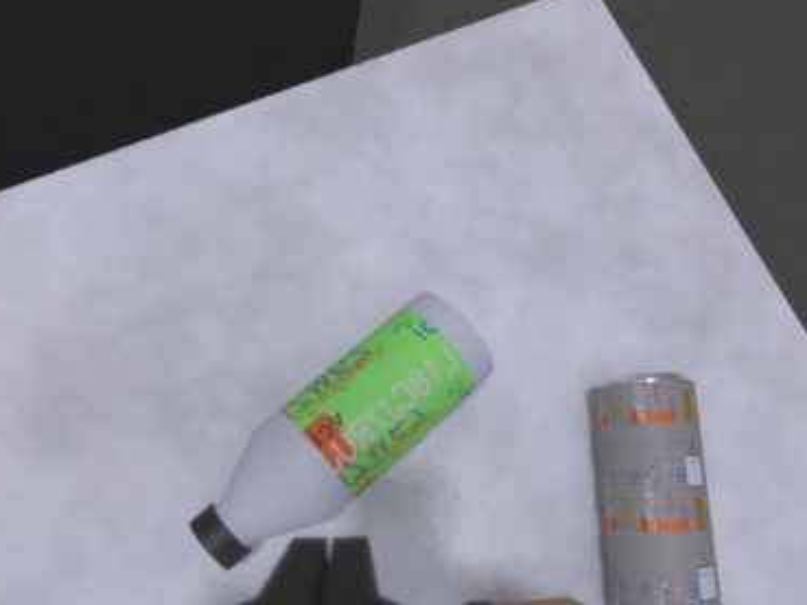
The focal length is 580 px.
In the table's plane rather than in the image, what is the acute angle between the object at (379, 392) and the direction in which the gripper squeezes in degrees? 41°
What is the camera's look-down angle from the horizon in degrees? 70°
